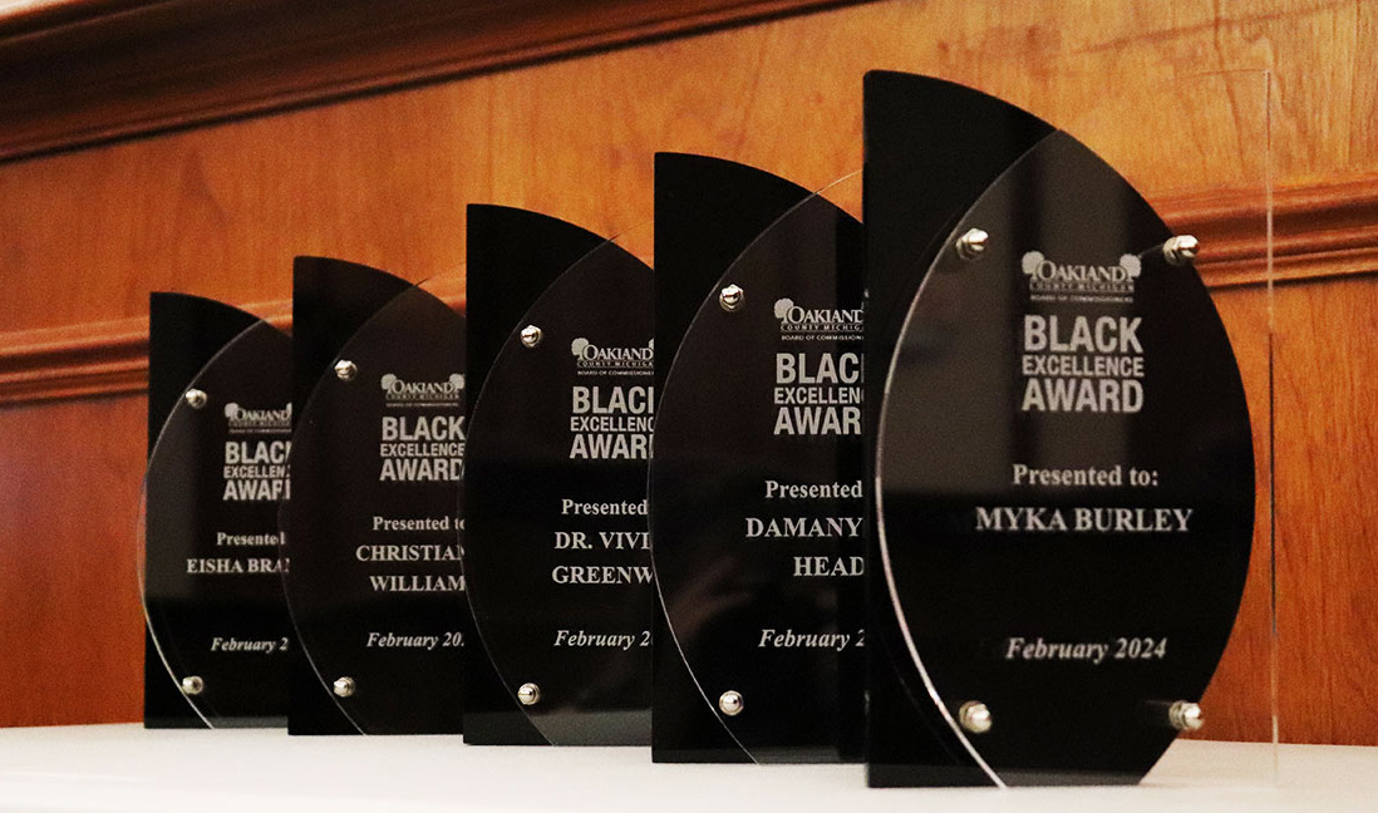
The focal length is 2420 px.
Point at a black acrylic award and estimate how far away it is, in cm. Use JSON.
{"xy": [1037, 453], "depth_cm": 73.8}
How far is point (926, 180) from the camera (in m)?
0.750
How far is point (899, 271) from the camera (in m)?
0.744
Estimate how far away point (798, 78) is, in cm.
110.4
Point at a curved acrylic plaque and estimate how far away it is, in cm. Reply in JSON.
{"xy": [902, 247], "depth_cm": 74.6}
